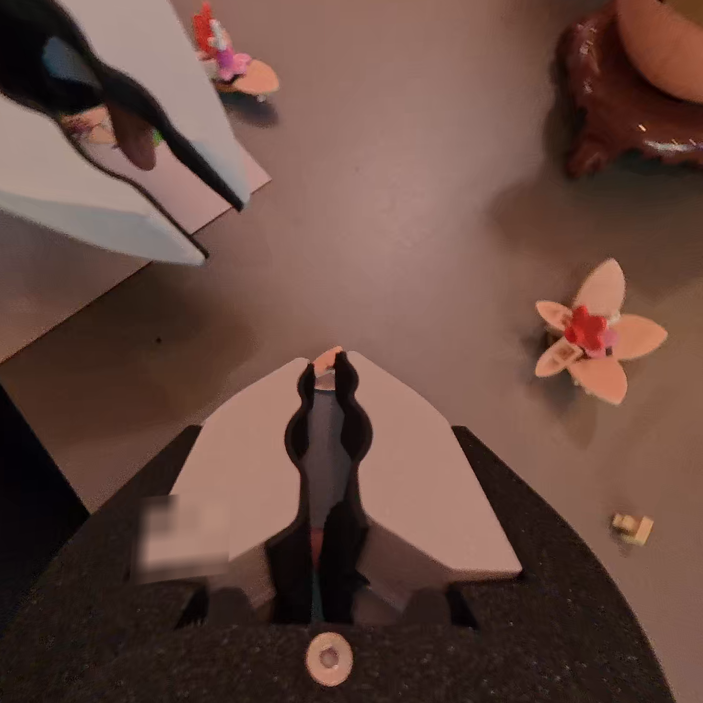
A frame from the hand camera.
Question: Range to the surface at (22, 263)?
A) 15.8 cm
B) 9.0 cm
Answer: A

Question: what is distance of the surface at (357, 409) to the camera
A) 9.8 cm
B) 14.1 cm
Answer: A

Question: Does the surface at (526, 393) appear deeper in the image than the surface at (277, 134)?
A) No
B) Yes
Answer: A

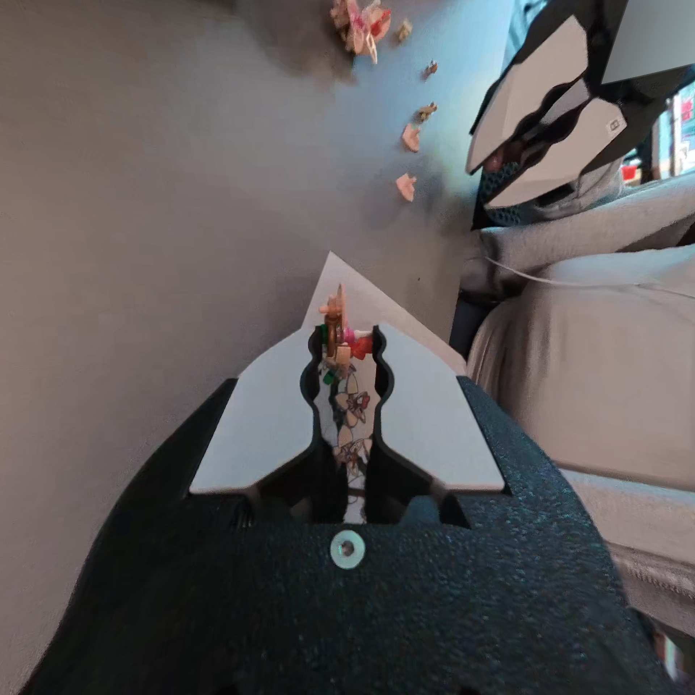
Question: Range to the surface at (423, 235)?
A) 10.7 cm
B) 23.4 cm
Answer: B

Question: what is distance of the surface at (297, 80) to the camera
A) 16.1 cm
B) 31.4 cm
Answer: A

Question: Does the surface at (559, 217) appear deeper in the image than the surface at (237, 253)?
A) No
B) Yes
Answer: B

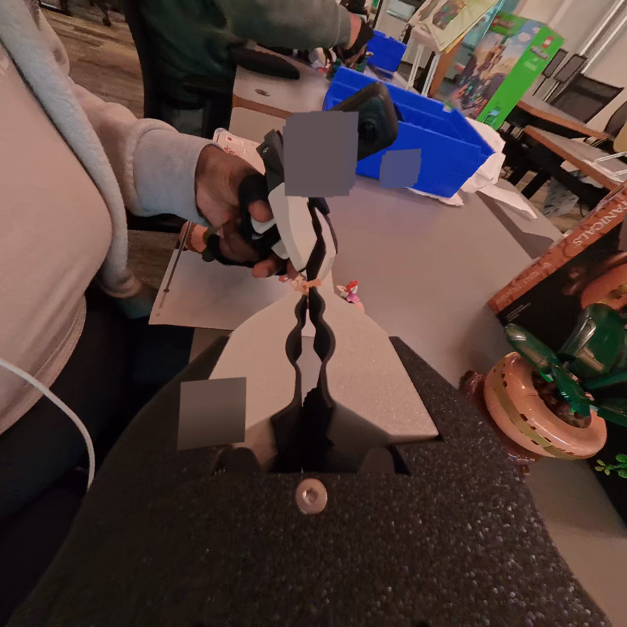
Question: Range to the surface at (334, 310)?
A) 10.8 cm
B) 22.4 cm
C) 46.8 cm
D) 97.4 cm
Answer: A

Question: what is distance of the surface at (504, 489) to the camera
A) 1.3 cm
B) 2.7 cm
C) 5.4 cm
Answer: C

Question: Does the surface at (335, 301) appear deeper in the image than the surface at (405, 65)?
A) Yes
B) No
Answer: B

